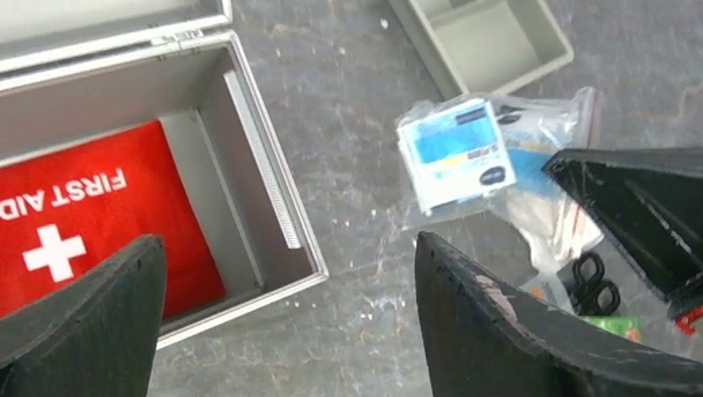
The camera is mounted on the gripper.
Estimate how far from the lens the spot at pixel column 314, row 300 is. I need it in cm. 44.9
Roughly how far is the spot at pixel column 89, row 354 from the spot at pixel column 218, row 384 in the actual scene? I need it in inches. 13.3
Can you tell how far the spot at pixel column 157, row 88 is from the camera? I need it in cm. 37.0
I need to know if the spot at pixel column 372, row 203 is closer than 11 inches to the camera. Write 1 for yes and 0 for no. 0
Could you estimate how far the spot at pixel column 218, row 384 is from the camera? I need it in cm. 40.7
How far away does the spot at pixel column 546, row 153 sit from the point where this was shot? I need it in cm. 29.1
